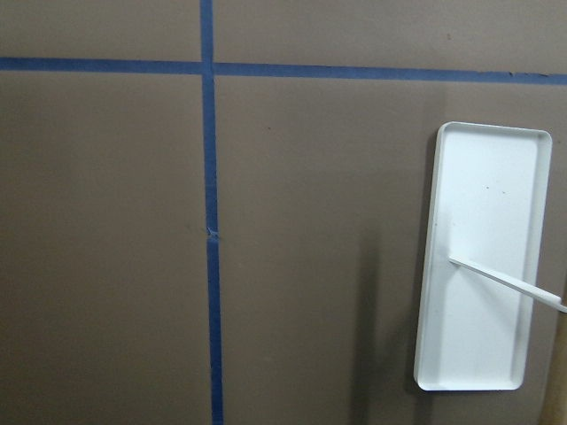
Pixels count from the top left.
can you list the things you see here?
a white tray, a thin white stick, and blue tape lines on a brown surface.
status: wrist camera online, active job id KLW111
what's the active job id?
KLW111
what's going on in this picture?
a shallow white tray sits on a brown surface marked with crossing strips of blue tape, and a thin white stick reaches into the tray from the right.
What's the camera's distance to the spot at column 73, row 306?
Roughly 33.3 cm.
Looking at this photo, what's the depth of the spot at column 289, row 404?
The spot at column 289, row 404 sits about 36.7 cm away.
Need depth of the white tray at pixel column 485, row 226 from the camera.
37.3 cm from the camera.
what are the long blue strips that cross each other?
strips of blue tape
